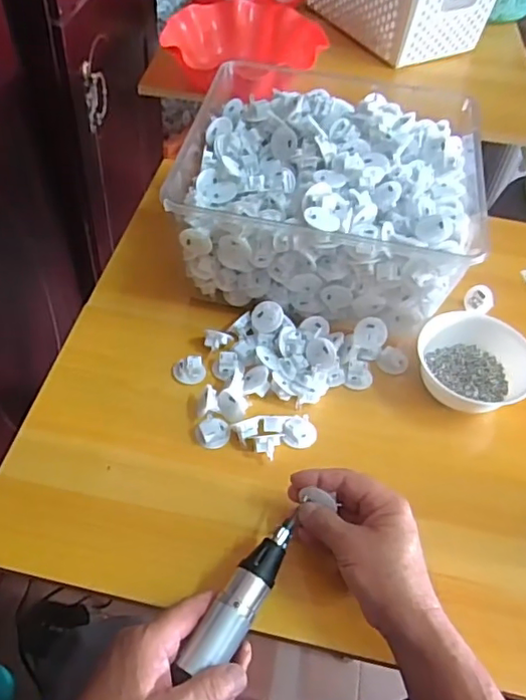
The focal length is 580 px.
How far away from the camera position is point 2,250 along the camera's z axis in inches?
28.07

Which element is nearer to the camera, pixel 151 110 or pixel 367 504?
pixel 367 504

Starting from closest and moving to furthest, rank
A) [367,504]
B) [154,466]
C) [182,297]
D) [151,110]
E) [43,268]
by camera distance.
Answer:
[367,504], [154,466], [182,297], [43,268], [151,110]

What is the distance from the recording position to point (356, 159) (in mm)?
607

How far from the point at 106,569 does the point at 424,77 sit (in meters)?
0.916

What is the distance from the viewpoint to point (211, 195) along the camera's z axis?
601mm

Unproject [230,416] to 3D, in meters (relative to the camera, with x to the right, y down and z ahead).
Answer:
(-0.031, 0.064, 0.548)

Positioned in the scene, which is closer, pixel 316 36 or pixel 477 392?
pixel 477 392

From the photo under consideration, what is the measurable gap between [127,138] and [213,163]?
0.414 m

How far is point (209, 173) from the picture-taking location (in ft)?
1.995

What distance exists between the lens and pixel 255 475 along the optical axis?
0.520 m

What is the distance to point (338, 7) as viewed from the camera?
984 millimetres

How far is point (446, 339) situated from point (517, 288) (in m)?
0.150

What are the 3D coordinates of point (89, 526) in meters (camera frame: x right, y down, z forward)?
(-0.148, 0.151, 0.473)

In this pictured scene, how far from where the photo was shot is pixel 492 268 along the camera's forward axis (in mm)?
730

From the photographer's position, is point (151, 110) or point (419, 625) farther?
point (151, 110)

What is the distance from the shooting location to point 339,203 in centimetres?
56.0

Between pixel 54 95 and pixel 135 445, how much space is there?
1.538ft

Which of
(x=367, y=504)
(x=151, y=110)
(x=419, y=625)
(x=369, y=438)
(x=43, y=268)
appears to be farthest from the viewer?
(x=151, y=110)

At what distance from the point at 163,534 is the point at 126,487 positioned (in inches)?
2.20

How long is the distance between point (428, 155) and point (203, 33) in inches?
17.43

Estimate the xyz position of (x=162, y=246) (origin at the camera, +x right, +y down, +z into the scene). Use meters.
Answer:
(-0.118, -0.118, 0.676)

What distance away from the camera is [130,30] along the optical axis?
0.889m
